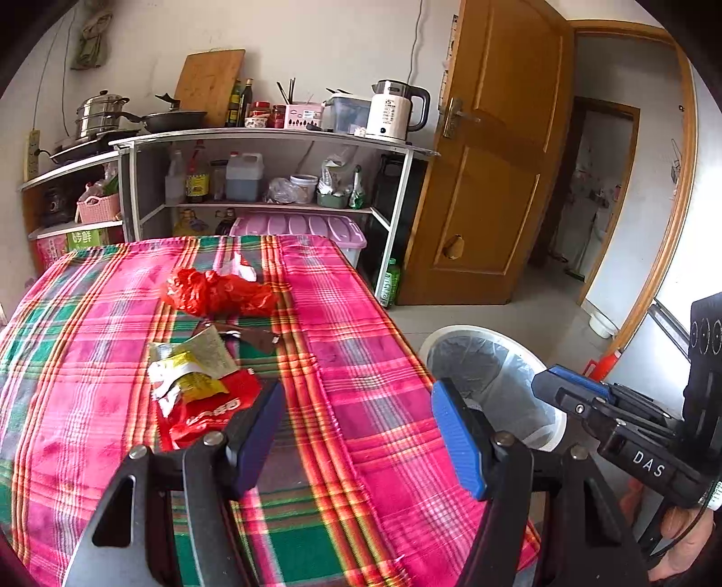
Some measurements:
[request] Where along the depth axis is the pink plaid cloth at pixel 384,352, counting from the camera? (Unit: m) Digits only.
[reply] 0.286
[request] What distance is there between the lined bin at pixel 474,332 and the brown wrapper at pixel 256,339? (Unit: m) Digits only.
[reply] 0.335
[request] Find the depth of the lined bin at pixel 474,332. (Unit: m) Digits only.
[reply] 0.426
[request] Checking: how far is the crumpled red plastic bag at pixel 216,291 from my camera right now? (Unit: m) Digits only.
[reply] 0.261
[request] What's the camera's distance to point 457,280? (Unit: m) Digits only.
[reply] 1.348
